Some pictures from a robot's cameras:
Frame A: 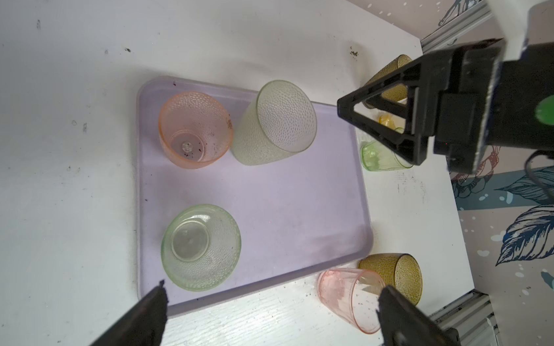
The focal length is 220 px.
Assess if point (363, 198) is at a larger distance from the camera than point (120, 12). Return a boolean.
true
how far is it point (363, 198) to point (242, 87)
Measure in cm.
roughly 29.5 cm
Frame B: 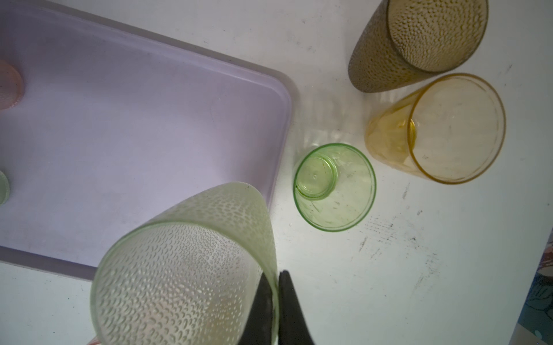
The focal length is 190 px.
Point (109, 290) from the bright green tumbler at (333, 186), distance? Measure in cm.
roughly 21.8 cm
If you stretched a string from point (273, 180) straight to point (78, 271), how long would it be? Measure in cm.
roughly 25.6 cm
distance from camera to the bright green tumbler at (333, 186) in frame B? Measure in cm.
roughly 24.4 cm
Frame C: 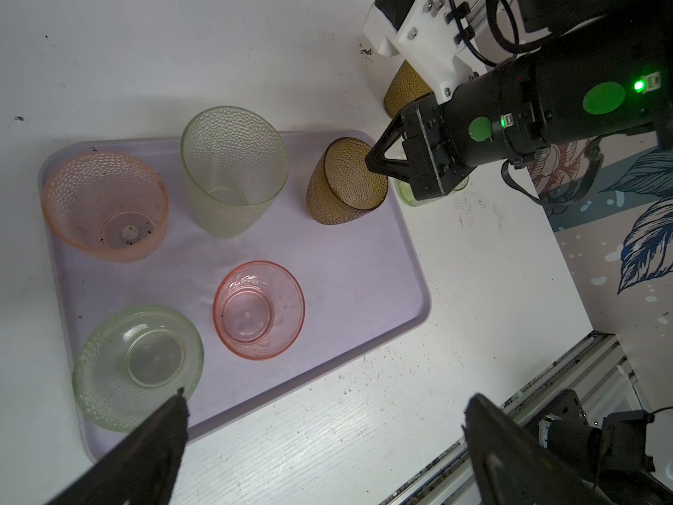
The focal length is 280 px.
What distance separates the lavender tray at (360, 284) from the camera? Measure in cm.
roughly 36.4 cm
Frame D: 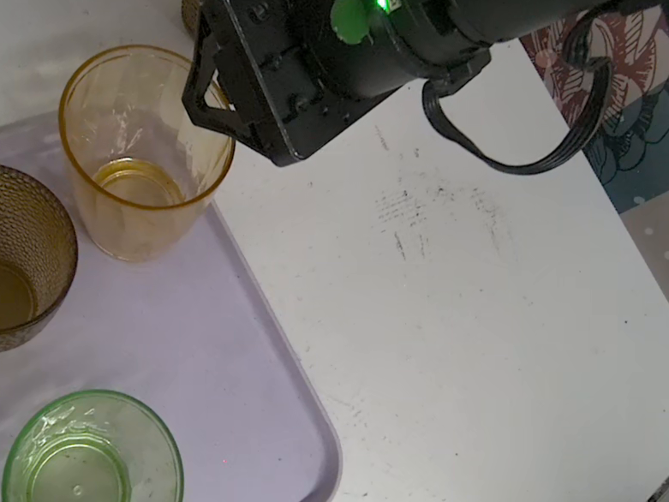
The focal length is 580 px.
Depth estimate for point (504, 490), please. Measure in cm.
roughly 42.4 cm
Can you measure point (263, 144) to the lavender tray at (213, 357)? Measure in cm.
roughly 16.1 cm
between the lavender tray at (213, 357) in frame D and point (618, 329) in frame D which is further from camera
point (618, 329) in frame D
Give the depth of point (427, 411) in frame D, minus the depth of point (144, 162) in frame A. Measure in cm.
15.1 cm
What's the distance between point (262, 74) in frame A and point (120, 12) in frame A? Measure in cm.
roughly 20.8 cm
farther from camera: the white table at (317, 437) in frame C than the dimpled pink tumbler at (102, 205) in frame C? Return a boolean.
true
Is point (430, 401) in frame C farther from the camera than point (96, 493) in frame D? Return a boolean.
true
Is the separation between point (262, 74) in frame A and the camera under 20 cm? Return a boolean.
false
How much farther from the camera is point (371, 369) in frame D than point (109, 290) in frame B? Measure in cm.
32.0 cm
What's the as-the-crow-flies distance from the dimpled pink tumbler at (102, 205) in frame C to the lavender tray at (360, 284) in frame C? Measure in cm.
roughly 27.7 cm
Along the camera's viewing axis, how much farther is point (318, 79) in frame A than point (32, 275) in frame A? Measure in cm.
roughly 24.3 cm
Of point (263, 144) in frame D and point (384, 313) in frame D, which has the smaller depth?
point (263, 144) in frame D
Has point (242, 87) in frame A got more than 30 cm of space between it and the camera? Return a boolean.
true
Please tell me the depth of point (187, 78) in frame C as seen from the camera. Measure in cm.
roughly 32.7 cm
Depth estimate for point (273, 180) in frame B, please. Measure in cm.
roughly 23.8 cm
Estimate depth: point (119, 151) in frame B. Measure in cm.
roughly 22.6 cm
